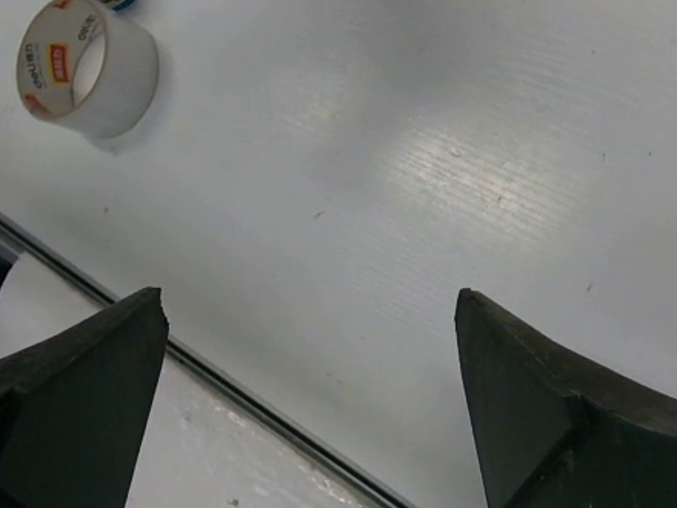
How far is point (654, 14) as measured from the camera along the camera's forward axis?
0.903 feet

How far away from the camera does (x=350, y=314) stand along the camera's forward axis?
330 mm

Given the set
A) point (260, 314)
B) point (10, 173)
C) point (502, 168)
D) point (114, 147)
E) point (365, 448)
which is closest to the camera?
point (502, 168)

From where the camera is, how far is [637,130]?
0.904ft

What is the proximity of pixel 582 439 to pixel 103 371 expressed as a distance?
0.265ft

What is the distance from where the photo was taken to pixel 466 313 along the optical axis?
14.1 cm

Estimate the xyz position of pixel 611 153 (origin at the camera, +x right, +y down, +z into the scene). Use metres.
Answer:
(0.127, -0.047, 0.280)

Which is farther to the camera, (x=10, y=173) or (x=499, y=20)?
(x=10, y=173)

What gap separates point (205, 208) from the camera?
0.374m

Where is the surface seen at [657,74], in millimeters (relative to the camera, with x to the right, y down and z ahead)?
(147, -82, 273)

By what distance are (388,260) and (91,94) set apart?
206 mm

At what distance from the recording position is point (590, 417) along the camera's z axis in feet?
0.248

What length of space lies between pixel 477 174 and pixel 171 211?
0.638ft

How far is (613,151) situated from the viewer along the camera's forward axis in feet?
0.917

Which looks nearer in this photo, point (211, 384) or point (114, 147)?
point (211, 384)

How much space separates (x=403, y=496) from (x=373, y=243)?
0.130 metres

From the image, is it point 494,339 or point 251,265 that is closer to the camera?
point 494,339

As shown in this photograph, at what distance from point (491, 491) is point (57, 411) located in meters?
0.081

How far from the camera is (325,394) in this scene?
13.11 inches

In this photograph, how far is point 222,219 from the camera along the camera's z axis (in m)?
0.368

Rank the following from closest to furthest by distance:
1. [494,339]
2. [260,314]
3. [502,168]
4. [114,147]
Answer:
1. [494,339]
2. [502,168]
3. [260,314]
4. [114,147]

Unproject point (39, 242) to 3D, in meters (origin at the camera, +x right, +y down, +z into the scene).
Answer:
(-0.217, -0.008, 0.433)

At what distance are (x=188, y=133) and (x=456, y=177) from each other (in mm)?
177
